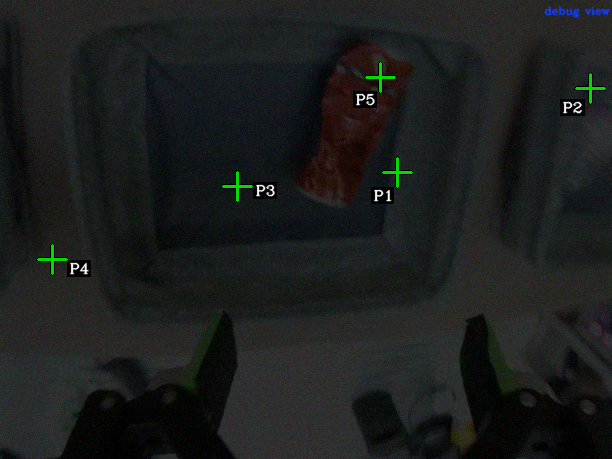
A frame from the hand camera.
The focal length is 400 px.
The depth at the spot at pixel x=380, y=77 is 26.3 centimeters.
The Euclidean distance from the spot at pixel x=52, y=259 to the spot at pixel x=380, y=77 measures 32.8 centimeters.
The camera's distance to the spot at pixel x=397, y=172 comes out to 34.5 centimeters.
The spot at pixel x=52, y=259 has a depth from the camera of 33.0 centimeters.
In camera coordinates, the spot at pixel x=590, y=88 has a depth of 33.0 centimeters.
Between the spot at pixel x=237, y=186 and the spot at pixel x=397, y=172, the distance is 13.8 centimeters.
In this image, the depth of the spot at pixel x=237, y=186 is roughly 33.0 centimeters.
